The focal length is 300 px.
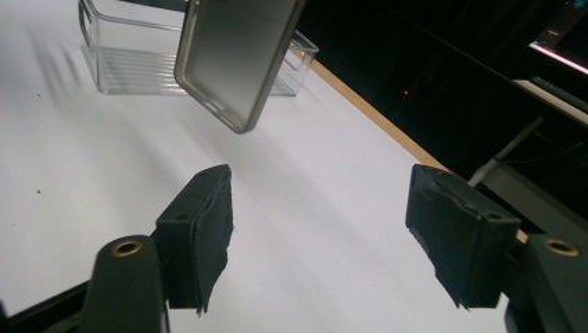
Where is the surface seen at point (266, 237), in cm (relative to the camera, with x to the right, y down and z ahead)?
(-2.0, 5.6, 23.4)

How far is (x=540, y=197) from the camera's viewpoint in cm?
141.6

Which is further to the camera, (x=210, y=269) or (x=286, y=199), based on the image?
(x=286, y=199)

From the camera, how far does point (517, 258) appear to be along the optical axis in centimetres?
6.9

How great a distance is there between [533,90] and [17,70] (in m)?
1.348

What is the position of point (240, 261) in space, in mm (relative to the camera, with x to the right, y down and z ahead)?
(-37, 67, 210)

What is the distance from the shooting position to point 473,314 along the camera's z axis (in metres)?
0.255

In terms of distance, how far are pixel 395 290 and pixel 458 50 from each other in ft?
3.412

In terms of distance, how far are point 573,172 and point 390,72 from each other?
108.1cm

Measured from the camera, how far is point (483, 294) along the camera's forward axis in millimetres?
74

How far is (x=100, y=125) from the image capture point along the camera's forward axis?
25.4cm

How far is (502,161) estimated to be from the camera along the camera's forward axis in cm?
149.3

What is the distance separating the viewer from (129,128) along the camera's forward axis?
26.5cm

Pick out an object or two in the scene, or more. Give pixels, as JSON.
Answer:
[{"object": "case", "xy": [236, 56]}, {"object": "clear box", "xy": [125, 65]}]

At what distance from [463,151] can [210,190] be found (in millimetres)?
2139

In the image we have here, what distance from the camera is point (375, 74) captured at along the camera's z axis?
60.17 inches

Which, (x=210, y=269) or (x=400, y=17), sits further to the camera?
(x=400, y=17)

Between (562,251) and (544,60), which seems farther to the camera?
(544,60)
